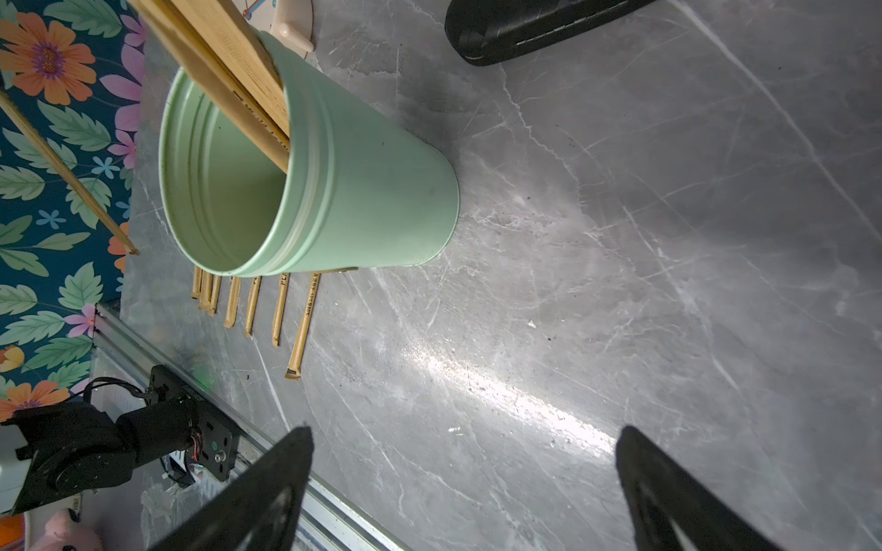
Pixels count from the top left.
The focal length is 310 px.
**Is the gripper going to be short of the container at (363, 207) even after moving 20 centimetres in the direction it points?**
No

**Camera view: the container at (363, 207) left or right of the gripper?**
Left

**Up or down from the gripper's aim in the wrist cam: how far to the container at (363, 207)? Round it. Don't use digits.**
Up by four centimetres

